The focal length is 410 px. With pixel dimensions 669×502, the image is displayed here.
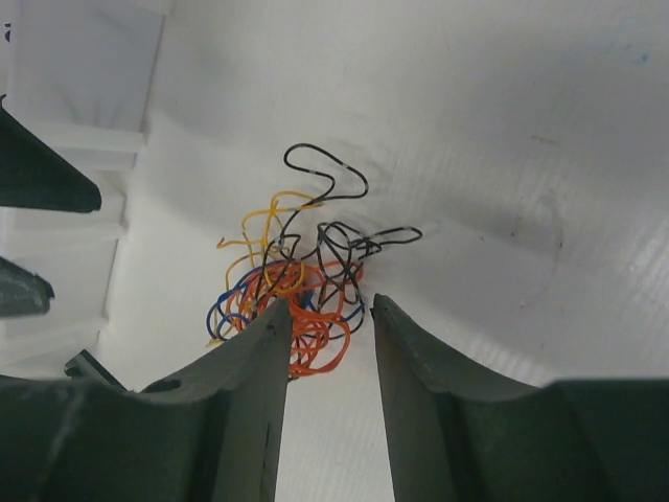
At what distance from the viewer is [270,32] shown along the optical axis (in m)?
0.216

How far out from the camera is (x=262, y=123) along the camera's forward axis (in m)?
0.225

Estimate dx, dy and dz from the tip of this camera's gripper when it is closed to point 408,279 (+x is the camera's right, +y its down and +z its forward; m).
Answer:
(0.037, -0.005, 0.042)

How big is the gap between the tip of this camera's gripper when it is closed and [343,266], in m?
0.055

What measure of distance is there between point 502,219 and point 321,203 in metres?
0.089

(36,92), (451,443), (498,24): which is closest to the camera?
(451,443)

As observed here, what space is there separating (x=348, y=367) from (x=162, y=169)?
0.596ft

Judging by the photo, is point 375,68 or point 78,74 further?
point 78,74

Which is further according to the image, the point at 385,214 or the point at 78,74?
the point at 78,74

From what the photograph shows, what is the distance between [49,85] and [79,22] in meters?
0.038

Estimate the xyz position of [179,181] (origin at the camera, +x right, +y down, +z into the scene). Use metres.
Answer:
(-0.102, -0.048, 0.268)

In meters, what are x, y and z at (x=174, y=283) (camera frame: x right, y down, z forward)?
(-0.112, 0.021, 0.284)

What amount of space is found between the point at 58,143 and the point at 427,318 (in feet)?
0.767

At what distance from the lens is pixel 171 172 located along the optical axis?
0.271 metres

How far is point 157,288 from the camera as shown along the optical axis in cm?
29.5

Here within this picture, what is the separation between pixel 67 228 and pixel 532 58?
0.289 m

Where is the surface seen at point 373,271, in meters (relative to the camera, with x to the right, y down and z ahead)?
(0.020, 0.009, 0.200)

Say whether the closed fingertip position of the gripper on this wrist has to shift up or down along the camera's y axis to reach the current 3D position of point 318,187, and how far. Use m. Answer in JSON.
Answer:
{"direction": "up", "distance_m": 0.052}

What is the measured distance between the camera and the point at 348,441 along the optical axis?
0.220m

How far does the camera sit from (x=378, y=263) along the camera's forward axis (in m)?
0.198

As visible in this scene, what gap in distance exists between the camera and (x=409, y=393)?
0.305 feet

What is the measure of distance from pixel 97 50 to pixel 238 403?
245 mm

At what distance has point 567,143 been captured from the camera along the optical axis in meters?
0.152

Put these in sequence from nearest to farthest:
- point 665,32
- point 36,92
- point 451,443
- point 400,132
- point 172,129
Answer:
point 451,443, point 665,32, point 400,132, point 36,92, point 172,129

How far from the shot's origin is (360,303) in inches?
8.09

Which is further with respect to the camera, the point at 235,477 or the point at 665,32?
the point at 665,32

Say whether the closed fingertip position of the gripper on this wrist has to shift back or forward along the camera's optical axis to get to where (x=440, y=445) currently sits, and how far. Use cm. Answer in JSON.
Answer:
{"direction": "back", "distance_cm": 8.3}
